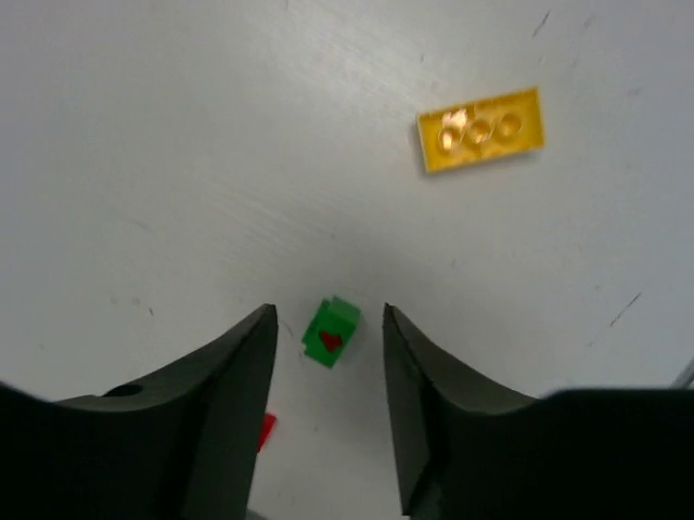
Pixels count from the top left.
Prompt: Suppose a coordinate system puts the green brick located at (331, 329) at a lower x than the yellow lego located at (502, 125). Toward which image side, right or left, does x increase?
Response: right

Prompt: To shift a digital zoom from framing the yellow lego located at (502, 125) to framing the green brick located at (331, 329), which horizontal direction must the view pan in the image, right or left?
Response: left

